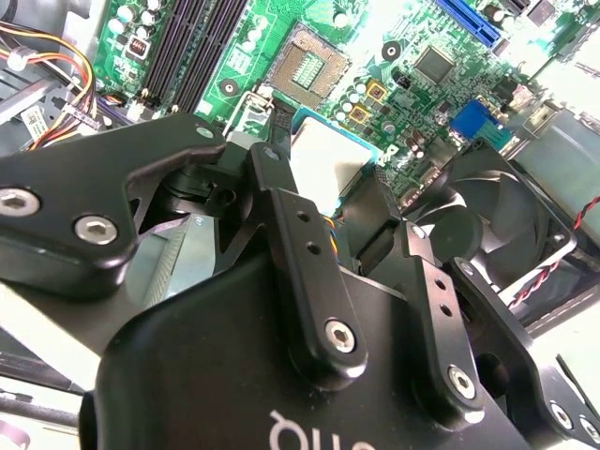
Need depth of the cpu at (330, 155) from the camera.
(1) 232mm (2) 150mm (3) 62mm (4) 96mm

(2) 150mm

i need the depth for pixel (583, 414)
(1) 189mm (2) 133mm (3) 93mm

(3) 93mm

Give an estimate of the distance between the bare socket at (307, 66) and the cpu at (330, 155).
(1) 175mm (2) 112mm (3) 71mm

(2) 112mm

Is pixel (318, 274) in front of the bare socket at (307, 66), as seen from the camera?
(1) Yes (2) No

(1) Yes

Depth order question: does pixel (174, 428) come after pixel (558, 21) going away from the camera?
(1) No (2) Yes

(1) No

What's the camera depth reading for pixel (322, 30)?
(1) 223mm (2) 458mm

(1) 223mm

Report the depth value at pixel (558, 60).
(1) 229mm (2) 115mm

(1) 229mm

